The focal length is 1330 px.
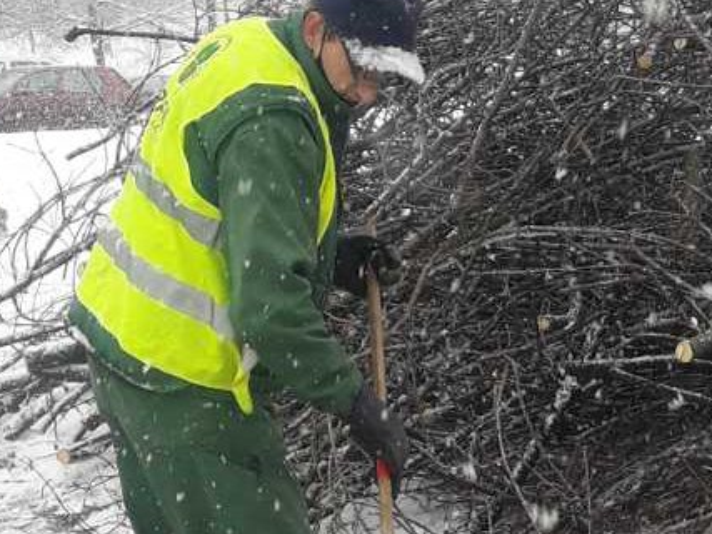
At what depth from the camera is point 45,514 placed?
505cm

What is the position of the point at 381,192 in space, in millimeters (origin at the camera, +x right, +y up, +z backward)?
(84, 246, -4425)

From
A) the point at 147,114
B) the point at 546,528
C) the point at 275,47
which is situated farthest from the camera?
the point at 147,114

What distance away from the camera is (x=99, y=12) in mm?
29504

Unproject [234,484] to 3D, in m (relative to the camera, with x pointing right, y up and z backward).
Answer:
(-0.24, -0.43, -2.66)

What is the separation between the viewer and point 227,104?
99.8 inches

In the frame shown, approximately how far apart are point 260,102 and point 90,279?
0.64 meters

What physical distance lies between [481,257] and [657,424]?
2.63 feet

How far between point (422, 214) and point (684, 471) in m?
1.16

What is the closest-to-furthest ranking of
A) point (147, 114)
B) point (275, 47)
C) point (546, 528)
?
point (275, 47)
point (546, 528)
point (147, 114)

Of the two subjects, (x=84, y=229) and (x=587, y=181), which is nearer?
(x=587, y=181)

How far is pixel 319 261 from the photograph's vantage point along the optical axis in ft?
9.27

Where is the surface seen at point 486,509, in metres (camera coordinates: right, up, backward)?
(0.40, -0.74, -4.07)

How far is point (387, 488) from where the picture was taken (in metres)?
2.89

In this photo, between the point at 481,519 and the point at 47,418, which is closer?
the point at 481,519

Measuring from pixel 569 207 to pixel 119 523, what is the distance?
1.98m

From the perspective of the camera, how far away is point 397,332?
13.5 feet

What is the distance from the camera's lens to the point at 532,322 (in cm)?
430

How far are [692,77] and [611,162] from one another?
1.32 ft

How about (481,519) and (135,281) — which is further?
(481,519)

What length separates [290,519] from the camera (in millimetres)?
2724

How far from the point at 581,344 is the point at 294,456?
0.98 m

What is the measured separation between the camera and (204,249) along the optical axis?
2.61 meters
